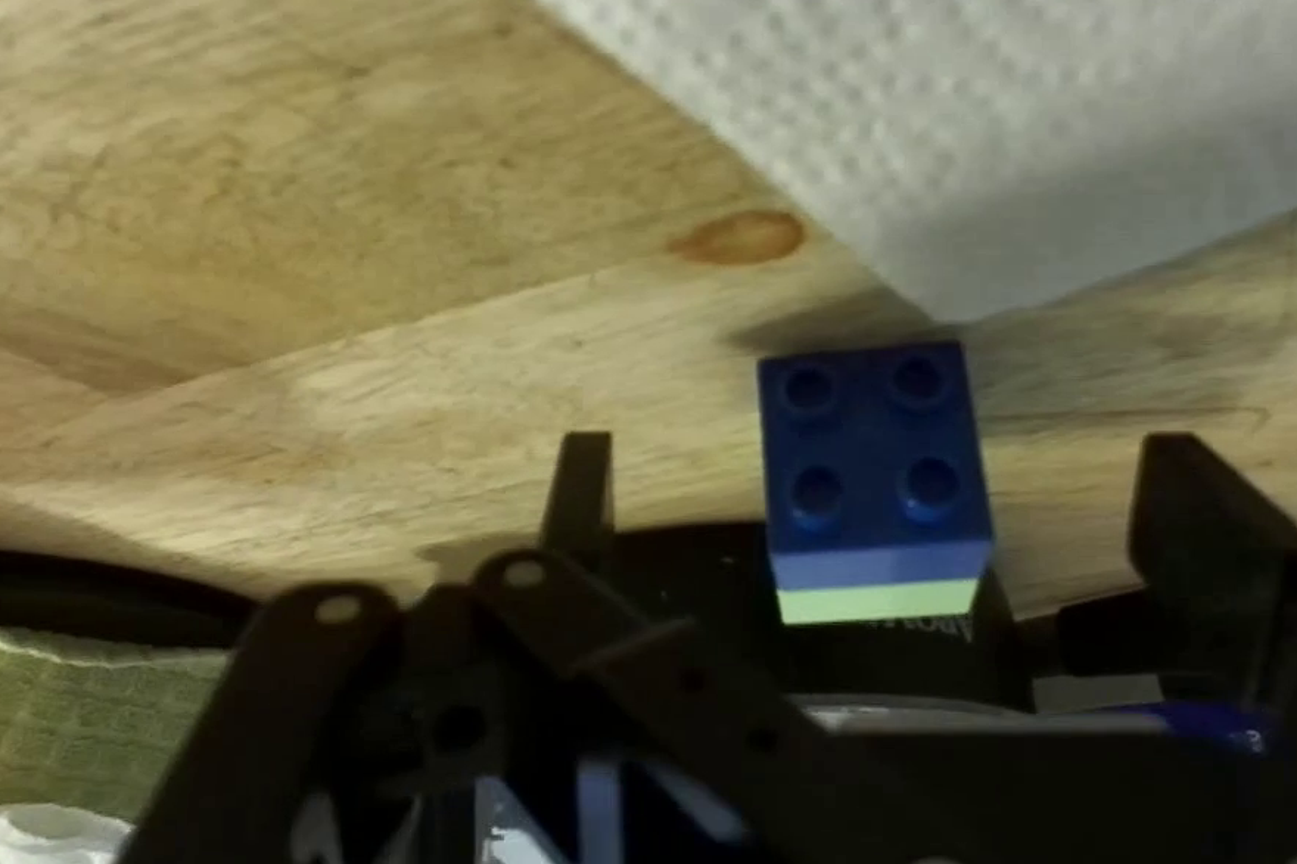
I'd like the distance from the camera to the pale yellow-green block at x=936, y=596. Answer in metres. Around 0.177 m
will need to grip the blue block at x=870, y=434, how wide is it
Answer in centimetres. Around 3.1 cm
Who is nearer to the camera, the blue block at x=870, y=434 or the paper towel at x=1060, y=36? The paper towel
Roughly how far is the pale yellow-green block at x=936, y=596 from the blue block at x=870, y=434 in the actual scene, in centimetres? Around 3.5 cm
